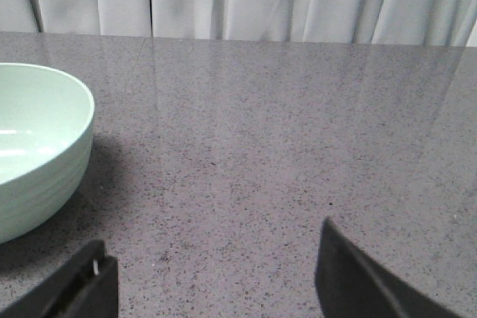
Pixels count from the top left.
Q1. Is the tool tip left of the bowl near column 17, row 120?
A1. No.

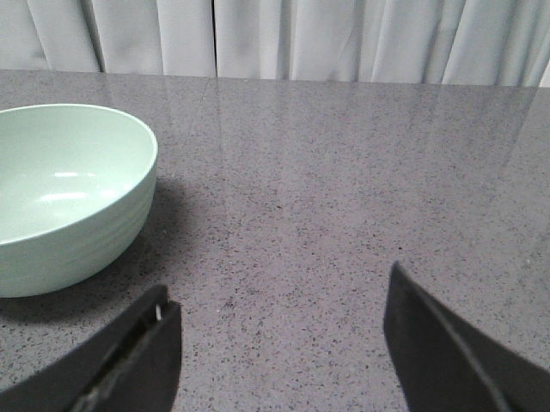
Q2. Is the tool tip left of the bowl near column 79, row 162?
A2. No.

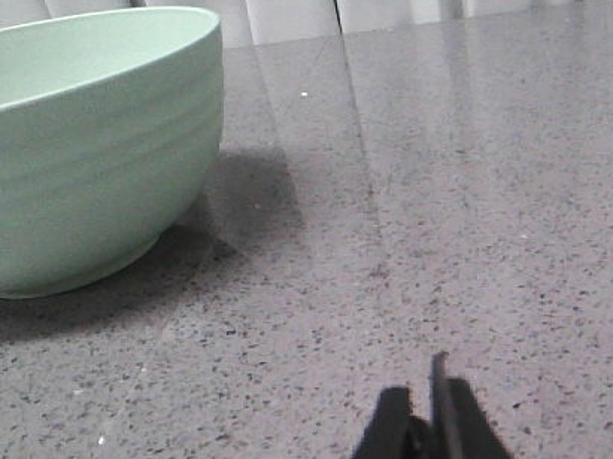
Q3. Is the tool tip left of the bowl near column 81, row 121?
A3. No.

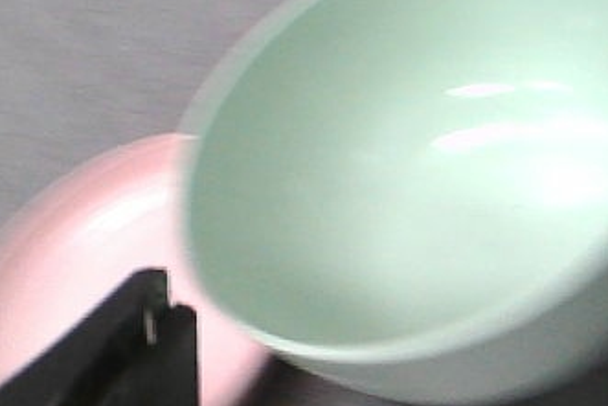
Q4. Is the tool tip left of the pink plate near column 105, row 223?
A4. No.

